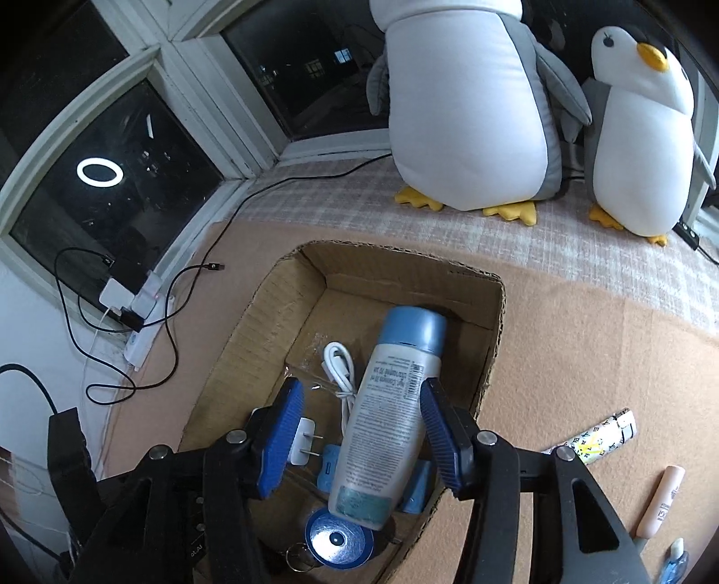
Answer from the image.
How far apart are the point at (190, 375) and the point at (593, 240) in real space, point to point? ~45.7 centimeters
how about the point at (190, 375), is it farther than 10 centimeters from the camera yes
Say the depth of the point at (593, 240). ~18.8 centimeters
